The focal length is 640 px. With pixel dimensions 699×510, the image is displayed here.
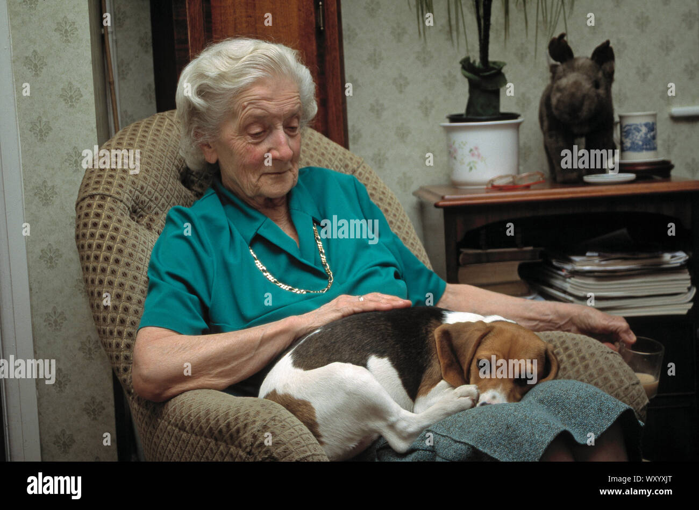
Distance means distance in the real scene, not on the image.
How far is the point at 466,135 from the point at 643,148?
0.59 m

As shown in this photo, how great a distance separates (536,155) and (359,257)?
1267 mm

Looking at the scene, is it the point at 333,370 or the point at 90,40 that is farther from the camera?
the point at 90,40

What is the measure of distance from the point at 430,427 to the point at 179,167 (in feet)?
3.01

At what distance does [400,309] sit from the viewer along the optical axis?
48.9 inches

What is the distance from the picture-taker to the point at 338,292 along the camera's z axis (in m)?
1.37

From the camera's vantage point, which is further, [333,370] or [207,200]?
[207,200]

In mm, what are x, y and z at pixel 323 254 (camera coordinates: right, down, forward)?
(-58, -2, 1451)

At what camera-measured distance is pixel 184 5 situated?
68.1 inches

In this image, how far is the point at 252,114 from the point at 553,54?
1.18 meters

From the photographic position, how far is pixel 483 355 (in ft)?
3.65

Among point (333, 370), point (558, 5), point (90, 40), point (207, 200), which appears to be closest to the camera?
point (333, 370)

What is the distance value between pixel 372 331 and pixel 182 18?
1085 mm

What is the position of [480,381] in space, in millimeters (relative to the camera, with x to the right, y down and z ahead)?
(226, 217, 1107)

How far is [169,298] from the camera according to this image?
1.22 m

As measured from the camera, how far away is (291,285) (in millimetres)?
1376

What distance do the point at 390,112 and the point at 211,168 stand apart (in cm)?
101

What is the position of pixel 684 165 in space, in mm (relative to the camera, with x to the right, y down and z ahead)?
(1276, -339, 2451)

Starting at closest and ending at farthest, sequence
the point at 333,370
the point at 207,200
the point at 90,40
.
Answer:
the point at 333,370, the point at 207,200, the point at 90,40

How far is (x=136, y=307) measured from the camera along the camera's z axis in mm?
1315

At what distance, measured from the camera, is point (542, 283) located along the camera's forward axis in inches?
85.2

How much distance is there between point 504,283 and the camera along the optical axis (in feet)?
6.91

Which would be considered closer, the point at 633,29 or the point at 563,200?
the point at 563,200
